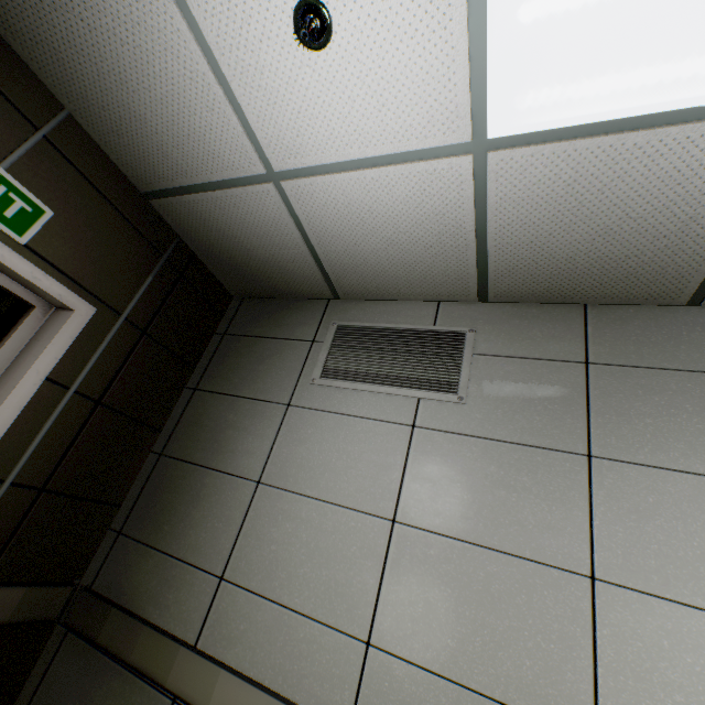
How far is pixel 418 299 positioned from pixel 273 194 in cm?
108

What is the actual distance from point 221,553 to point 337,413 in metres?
0.96

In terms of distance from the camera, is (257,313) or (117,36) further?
(257,313)

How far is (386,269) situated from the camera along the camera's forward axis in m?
2.17

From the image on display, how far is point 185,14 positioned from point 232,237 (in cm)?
113

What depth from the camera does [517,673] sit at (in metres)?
1.31

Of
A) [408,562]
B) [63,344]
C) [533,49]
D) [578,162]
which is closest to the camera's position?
[533,49]

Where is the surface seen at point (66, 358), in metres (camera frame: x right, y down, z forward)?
(-1.54, 0.03, 1.90)

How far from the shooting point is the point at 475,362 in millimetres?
2010

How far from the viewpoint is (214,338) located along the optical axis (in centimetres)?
281

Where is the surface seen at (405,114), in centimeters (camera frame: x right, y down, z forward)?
(21, -93, 138)

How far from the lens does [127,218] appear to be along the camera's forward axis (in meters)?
2.14

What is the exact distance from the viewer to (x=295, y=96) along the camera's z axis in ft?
4.71

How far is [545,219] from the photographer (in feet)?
5.25

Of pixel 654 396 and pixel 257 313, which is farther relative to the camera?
pixel 257 313

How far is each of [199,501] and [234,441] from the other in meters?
0.39

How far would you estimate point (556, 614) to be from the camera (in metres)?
1.36

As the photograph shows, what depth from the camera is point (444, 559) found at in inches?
61.6

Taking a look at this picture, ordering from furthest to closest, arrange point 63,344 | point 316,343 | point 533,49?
point 316,343
point 63,344
point 533,49

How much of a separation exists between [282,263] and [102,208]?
105 cm

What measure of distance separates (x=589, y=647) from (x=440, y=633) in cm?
54

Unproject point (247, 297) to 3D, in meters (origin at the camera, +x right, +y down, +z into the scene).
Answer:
(-0.88, -0.46, 2.95)

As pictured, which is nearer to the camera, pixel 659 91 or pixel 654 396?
pixel 659 91
